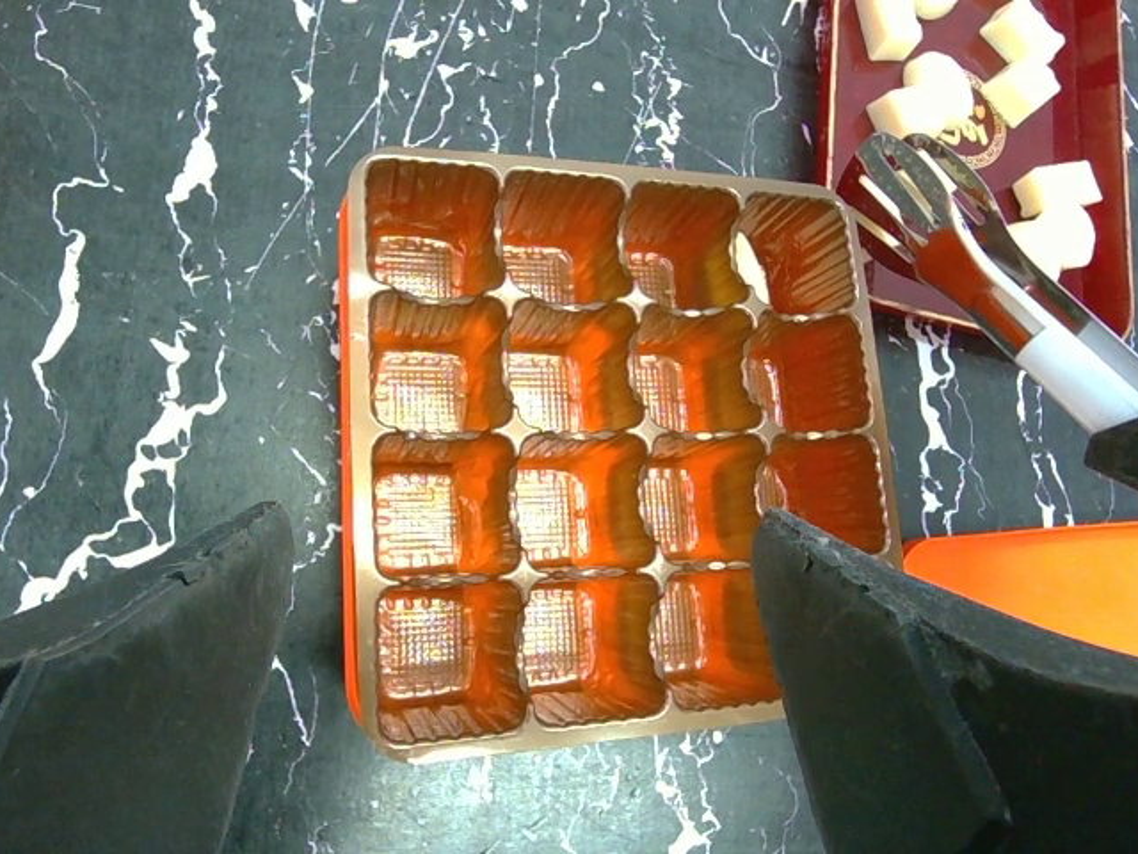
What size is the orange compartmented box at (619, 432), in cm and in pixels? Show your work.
Actual size ≈ 17.7 cm
Edge pixels: (615, 166), (624, 735)
Apparent size = √((624 − 615)² + (735 − 166)²) = 569 px
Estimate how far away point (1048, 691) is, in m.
0.065
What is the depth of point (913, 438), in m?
0.341
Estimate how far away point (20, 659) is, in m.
0.075
